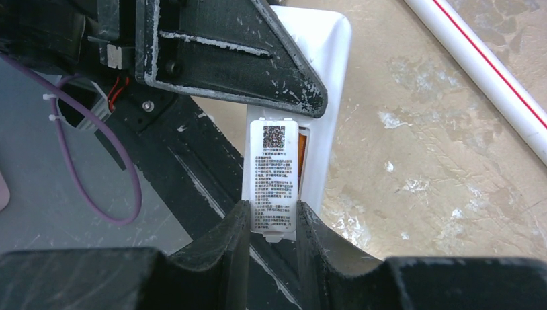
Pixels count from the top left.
Input: Camera distance of the point at column 146, row 225?
A. 0.042 m
B. 0.174 m
C. 0.352 m
D. 0.086 m
Output: C
Input: I'm trying to tell which is farther from the camera, the point at column 18, row 247 or the point at column 220, row 252.
A. the point at column 220, row 252
B. the point at column 18, row 247
Output: B
Input: Depth reading at the point at column 75, row 156?
A. 0.379 m
B. 0.229 m
Output: A
Input: closer one? the point at column 189, row 248 / the point at column 280, row 74
A. the point at column 189, row 248
B. the point at column 280, row 74
Output: A
Input: Let me know the depth of the point at column 328, row 79.
A. 0.075 m
B. 0.139 m
Output: B
